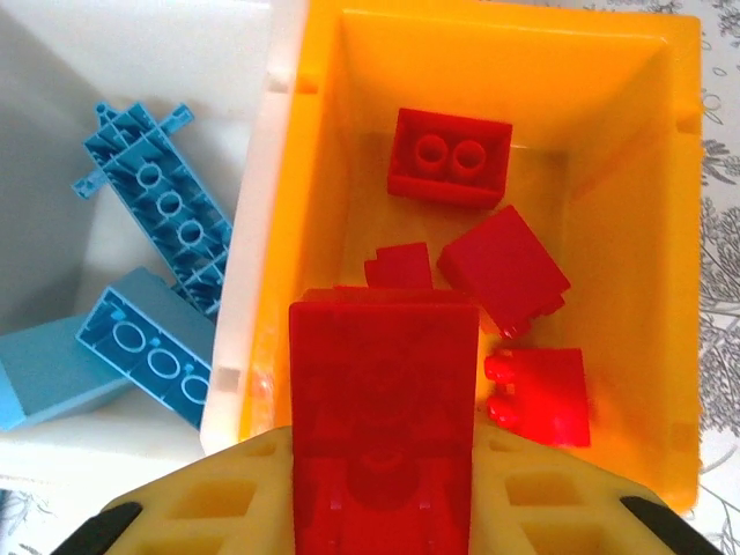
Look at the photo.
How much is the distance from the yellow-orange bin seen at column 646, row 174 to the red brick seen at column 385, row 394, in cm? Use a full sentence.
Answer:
The vector from the yellow-orange bin seen at column 646, row 174 to the red brick seen at column 385, row 394 has a length of 11.6 centimetres.
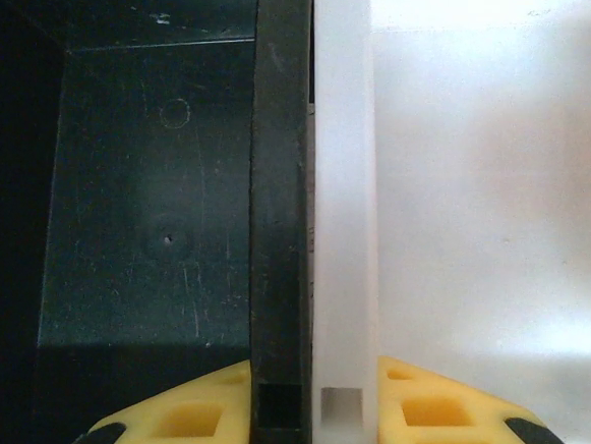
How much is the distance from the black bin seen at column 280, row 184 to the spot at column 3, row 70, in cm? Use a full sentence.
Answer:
The vector from the black bin seen at column 280, row 184 to the spot at column 3, row 70 has a length of 12.8 centimetres.
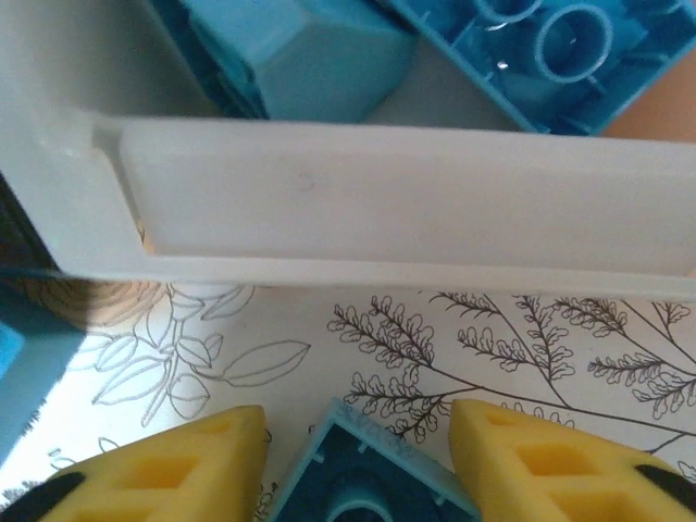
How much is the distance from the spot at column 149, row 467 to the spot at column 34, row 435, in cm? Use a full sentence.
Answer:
The vector from the spot at column 149, row 467 to the spot at column 34, row 435 has a length of 4.4 centimetres.
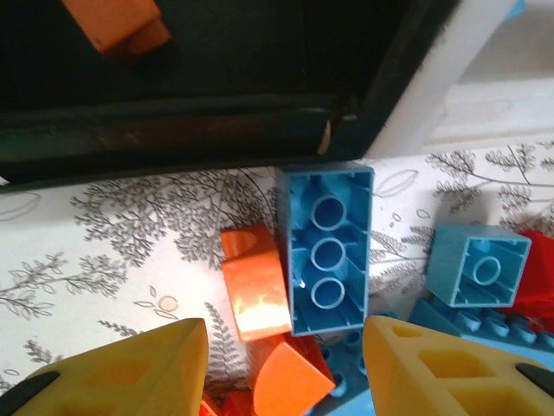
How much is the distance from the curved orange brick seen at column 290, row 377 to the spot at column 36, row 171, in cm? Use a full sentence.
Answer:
The vector from the curved orange brick seen at column 290, row 377 to the spot at column 36, row 171 has a length of 10.6 centimetres.
